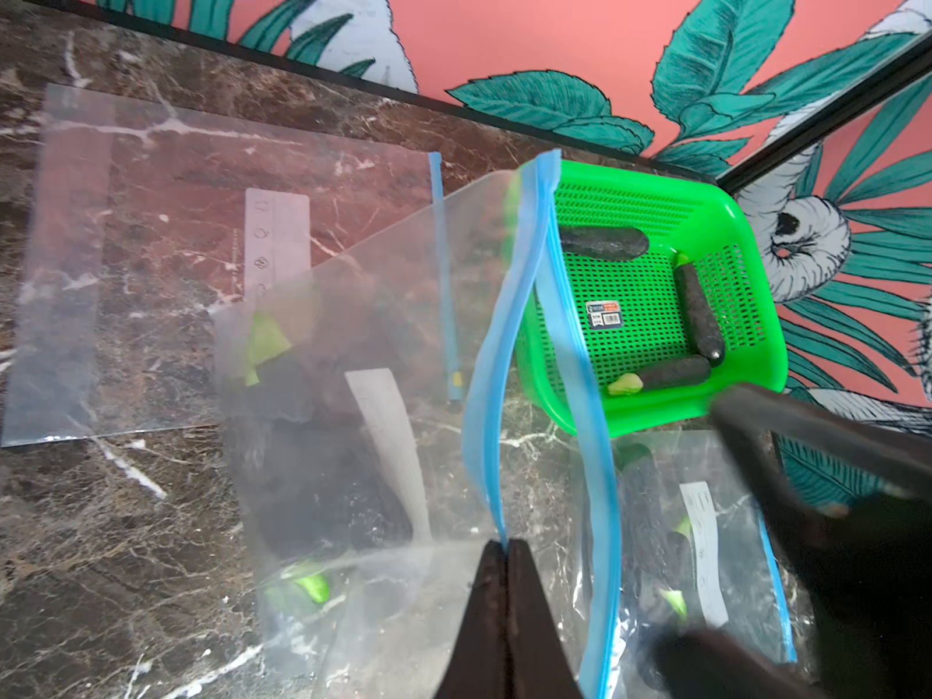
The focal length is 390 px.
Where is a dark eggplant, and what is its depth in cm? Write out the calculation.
Pixel: (705, 336)
Opposite edges: (680, 266), (715, 366)
Apparent size = sqrt((715 - 680)^2 + (366 - 266)^2) = 106 px
True size: about 14.8 cm
Depth = focal length * true size / apparent size = 390 * 14.8 / 106 = 54.5 cm
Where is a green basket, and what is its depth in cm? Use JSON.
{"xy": [689, 216], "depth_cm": 55.8}
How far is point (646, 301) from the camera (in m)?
0.557
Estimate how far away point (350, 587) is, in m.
0.312
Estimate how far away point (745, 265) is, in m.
0.537
